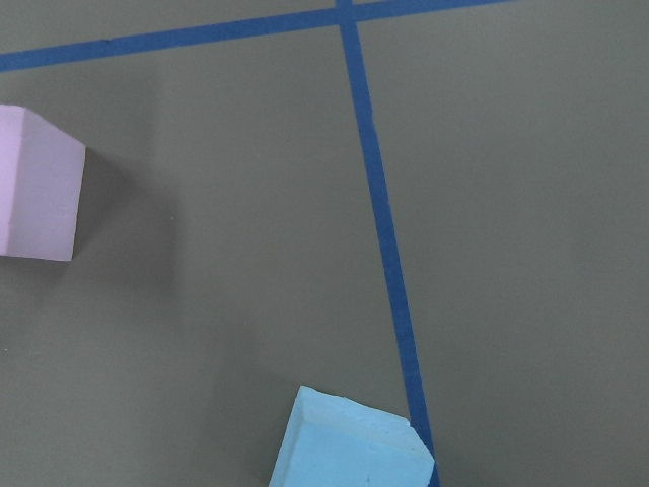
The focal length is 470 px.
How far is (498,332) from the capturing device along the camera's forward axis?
0.877ft

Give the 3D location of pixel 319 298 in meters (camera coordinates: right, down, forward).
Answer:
(-0.003, 0.030, 0.261)

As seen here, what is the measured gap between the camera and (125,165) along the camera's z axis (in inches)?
10.09

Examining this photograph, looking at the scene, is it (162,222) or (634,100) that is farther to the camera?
(634,100)

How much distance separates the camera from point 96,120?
256 mm

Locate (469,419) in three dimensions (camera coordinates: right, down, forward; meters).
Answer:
(0.081, 0.098, 0.264)

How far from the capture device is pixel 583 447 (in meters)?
0.268

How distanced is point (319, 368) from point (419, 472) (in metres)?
0.078

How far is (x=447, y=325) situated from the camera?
0.871 feet

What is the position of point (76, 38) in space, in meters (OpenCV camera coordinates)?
(-0.136, -0.114, 0.257)

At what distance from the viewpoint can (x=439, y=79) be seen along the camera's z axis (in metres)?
0.271

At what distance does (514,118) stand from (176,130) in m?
0.192

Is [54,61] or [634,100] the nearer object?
[54,61]

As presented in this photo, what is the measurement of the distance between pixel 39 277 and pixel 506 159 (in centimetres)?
26.6

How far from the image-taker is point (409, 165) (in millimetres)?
268

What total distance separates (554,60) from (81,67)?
0.269m

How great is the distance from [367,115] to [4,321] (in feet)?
0.741

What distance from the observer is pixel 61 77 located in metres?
0.256

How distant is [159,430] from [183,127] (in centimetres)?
16.5

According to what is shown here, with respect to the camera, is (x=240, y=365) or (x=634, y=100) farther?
(x=634, y=100)

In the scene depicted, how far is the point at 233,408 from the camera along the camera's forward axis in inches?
10.04
